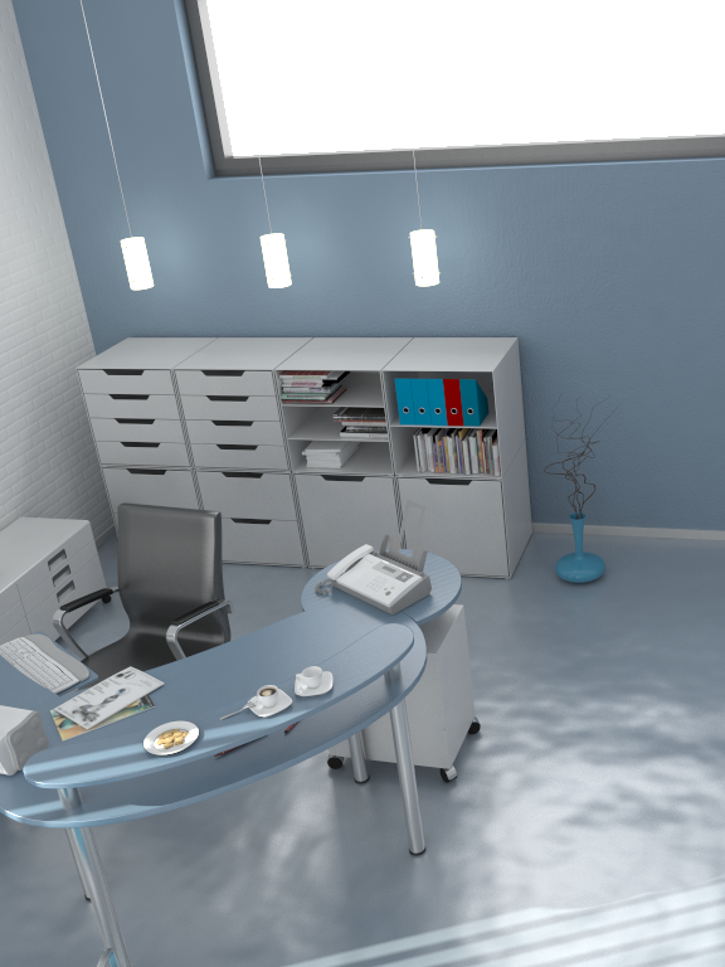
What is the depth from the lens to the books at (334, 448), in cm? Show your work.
Opposite edges: (305, 448), (355, 450)
Real size across the line of sight ≈ 26.8 cm
Size in the image = √((355 - 305)² + (450 - 448)²) = 50 px
Focal length ≈ 1120 px
Distance = focal length × real size / size in the image = 1120 × 26.8 / 50 = 600.3 cm
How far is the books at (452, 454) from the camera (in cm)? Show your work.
Opposite edges: (451, 430), (454, 474)
Real size across the line of sight ≈ 22.2 cm
Size in the image = √((454 - 451)² + (474 - 430)²) = 44 px
Distance = focal length × real size / size in the image = 1120 × 22.2 / 44 = 565.1 cm
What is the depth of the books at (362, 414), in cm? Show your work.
Opposite edges: (333, 415), (385, 415)
Real size across the line of sight ≈ 27.0 cm
Size in the image = 385 - 333 = 52 px
Distance = focal length × real size / size in the image = 1120 × 27.0 / 52 = 581.5 cm
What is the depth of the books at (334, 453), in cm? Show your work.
Opposite edges: (303, 451), (354, 452)
Real size across the line of sight ≈ 27.5 cm
Size in the image = √((354 - 303)² + (452 - 451)²) = 51 px
Distance = focal length × real size / size in the image = 1120 × 27.5 / 51 = 603.9 cm
